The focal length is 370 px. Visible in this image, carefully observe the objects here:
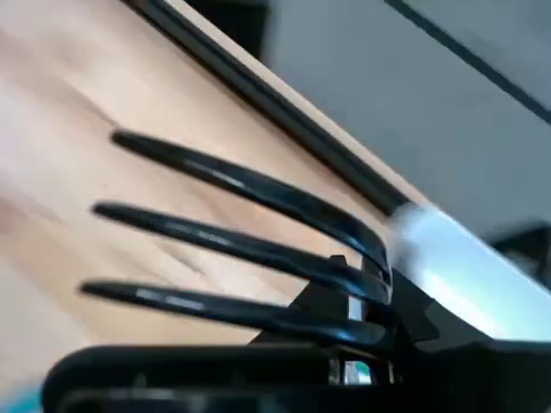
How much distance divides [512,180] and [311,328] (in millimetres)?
1607

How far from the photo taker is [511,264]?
0.254 meters

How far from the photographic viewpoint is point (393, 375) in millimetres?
72

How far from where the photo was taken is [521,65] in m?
1.604

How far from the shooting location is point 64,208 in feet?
1.030

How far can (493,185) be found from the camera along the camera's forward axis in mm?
1354

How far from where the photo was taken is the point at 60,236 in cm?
30.6

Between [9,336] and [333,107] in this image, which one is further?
[333,107]

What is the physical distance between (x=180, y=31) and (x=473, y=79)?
1.546m

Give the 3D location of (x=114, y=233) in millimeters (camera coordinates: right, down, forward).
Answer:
(-127, 22, 312)

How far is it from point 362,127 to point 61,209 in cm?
120.0

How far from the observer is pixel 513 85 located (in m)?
1.553

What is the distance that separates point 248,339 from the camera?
0.296 m

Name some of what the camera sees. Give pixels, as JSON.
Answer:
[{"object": "fork", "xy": [253, 258]}]

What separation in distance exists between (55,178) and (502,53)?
6.245 feet

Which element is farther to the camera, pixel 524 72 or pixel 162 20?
pixel 524 72

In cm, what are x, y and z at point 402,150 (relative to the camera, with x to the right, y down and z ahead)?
(47.5, -20.8, 135.5)

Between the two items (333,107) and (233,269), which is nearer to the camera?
(233,269)
